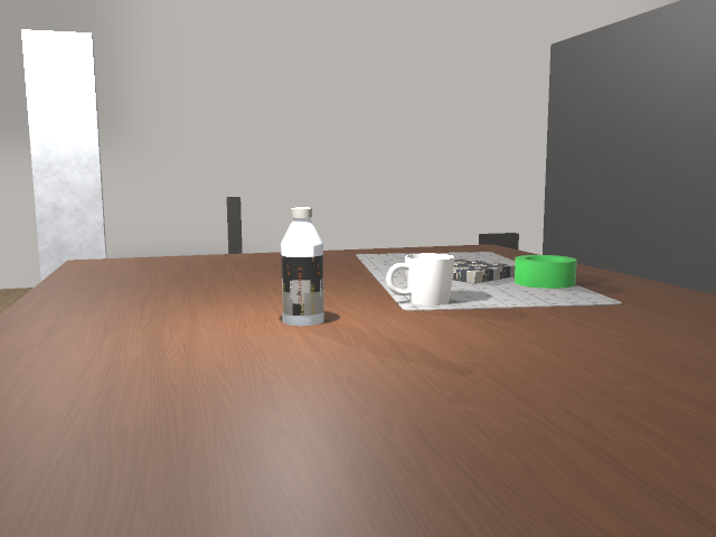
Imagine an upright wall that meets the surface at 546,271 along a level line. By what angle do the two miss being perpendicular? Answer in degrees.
90
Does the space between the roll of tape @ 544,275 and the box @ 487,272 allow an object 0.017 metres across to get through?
Yes.
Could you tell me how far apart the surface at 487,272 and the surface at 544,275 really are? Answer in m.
0.117
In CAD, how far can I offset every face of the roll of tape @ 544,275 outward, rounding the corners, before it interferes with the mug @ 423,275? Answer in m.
0.204
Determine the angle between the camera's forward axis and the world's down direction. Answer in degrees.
81
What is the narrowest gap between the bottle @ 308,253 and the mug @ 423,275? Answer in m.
0.135
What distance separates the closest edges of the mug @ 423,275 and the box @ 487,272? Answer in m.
0.163
